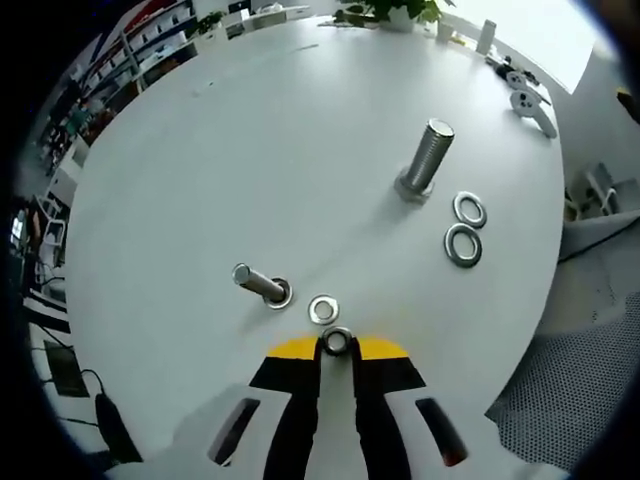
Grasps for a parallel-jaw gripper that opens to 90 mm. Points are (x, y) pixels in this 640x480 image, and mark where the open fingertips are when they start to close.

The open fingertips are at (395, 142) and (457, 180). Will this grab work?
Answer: Yes

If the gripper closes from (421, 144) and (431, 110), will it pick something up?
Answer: No

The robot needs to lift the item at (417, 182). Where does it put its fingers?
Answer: [[409, 146], [445, 173]]

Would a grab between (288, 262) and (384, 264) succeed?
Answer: No

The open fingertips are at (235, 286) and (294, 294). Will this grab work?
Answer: Yes

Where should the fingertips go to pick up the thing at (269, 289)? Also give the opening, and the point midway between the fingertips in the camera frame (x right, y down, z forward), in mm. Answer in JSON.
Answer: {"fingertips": [[251, 312], [280, 263]], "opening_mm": 31, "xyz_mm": [-36, 23, 106]}

